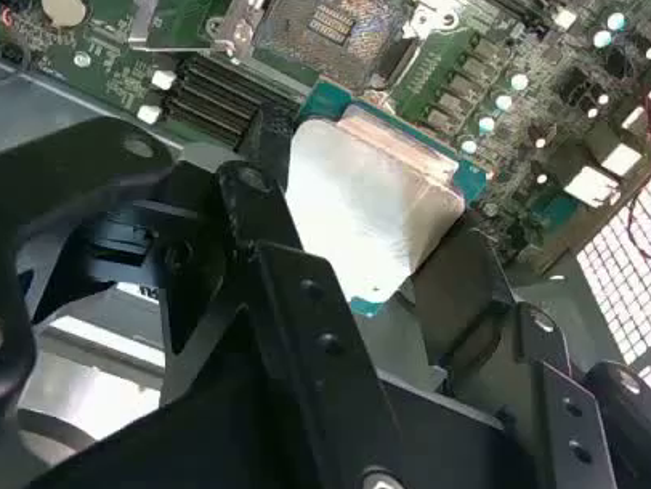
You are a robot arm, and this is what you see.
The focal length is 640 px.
- I need to know which is nearer the camera, the point at 327,282 or the point at 151,313. Use a full sentence.
- In the depth comparison of the point at 327,282 and the point at 151,313, the closer one is the point at 327,282.
- Compare the point at 467,411 with the point at 204,109: which one is closer to the camera? Use a full sentence.
- Of the point at 467,411 and the point at 204,109, the lower depth value goes to the point at 467,411.
- Find the distance between the point at 151,313 and the point at 92,18. Use a full sentence.
- The Euclidean distance from the point at 151,313 to the point at 92,18 measures 0.153 metres.
- whether the point at 92,18 is farther from the viewer than the point at 247,324
- yes
- Depth to the point at 63,52, please. Use a full sentence.
- In this image, the depth of the point at 63,52 is roughly 0.306 metres.
- Estimate the real-world distance between the point at 467,411 and the point at 327,282. Use a full sentence.
- The segment joining the point at 467,411 and the point at 327,282 has a length of 0.028 metres.
